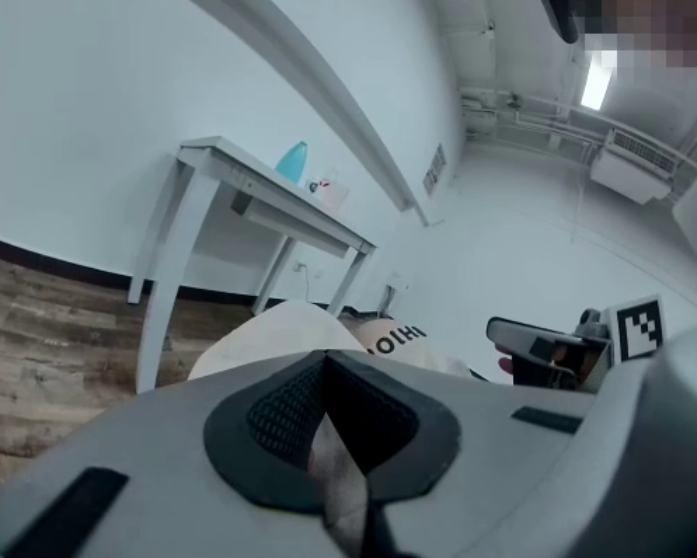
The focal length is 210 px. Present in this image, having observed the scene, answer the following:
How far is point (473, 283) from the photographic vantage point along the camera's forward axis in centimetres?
242.9

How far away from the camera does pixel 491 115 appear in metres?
1.91

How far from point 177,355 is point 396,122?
1.90 m

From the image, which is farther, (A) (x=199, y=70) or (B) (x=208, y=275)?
(B) (x=208, y=275)

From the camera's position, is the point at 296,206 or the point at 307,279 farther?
the point at 307,279

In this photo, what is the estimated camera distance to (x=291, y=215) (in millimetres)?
596

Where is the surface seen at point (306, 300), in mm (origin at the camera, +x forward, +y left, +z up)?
(1774, 352, -189)

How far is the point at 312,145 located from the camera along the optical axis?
108.6 cm

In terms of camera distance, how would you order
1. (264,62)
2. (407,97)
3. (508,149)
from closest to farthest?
(264,62), (407,97), (508,149)

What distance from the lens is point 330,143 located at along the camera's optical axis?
1.17 m

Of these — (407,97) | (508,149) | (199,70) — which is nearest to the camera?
(199,70)

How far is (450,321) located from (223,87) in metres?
2.95

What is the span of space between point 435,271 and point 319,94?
2.33 m

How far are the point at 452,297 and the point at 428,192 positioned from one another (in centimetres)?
129.0

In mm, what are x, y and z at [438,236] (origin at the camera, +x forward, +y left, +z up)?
(2655, -1179, 534)

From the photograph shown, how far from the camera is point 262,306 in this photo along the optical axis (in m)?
1.27

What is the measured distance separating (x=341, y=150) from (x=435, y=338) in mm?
2366

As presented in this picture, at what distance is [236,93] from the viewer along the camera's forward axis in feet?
2.13

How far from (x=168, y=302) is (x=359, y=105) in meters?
1.34

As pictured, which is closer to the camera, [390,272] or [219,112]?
[219,112]

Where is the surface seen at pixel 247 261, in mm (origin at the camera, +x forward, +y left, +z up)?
(1141, 584, 92)

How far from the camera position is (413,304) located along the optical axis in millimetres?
2743

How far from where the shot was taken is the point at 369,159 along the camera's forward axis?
4.898 ft
